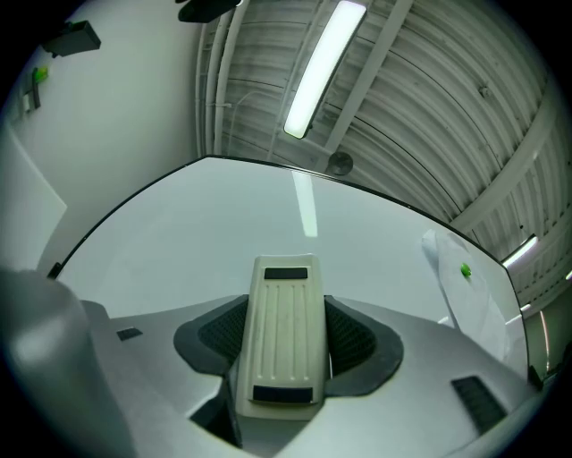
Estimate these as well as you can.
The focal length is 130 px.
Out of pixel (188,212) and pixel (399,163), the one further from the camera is pixel (399,163).
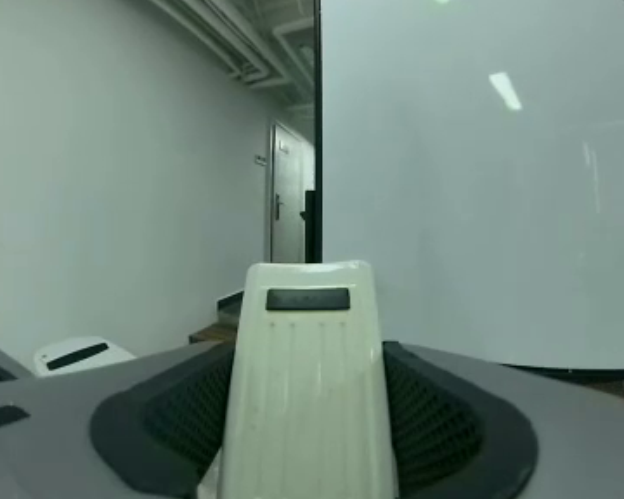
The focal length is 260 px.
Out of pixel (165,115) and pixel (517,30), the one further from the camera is pixel (165,115).
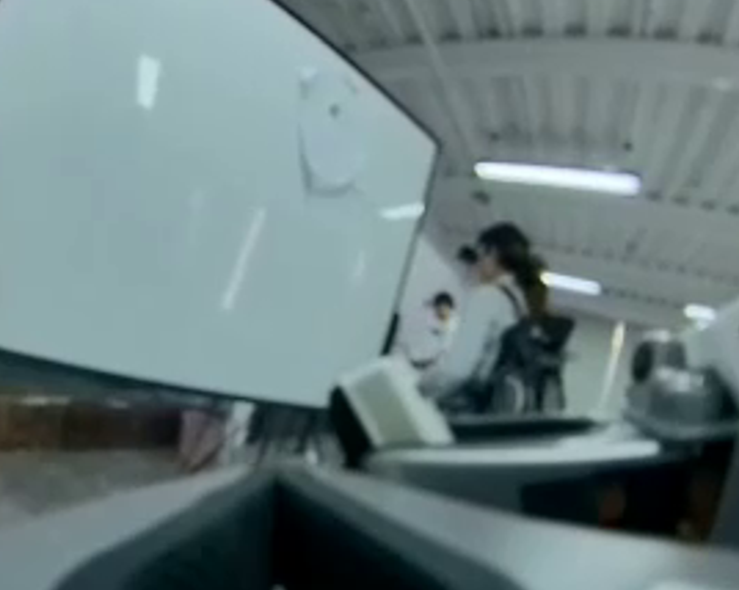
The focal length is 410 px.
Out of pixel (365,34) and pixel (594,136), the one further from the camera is pixel (594,136).
